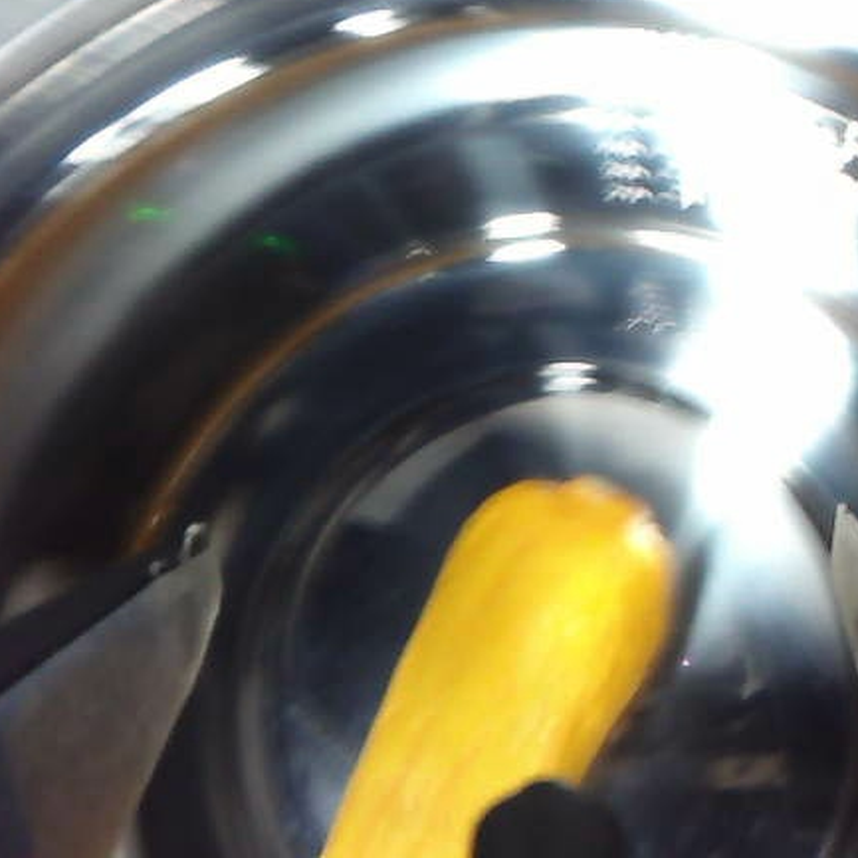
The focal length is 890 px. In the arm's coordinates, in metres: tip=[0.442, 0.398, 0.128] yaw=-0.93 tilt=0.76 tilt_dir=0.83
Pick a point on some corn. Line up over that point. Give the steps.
Corn: at (518, 670)
Where the gripper would land: (553, 575)
Offset right in the picture ≈ -0.006 m
Offset up in the picture ≈ -0.015 m
Picture right, in the arm's axes = (cos(yaw), sin(yaw)) = (cos(-0.93), sin(-0.93)) = (0.598, -0.802)
Picture up, in the arm's axes = (-sin(yaw), cos(yaw)) = (0.802, 0.598)
Move = offset right * picture right + offset up * picture up = -0.006 * (0.598, -0.802) + (-0.015) * (0.802, 0.598) = (-0.016, -0.004) m
Goal = tip + move = (0.442, 0.398) + (-0.016, -0.004) = (0.426, 0.394) m
Distance to move = sqrt((-0.016)^2 + (-0.004)^2) = 0.016 m
Lined up before moving (within 0.02 m)? 0.016 < 0.02, so yes
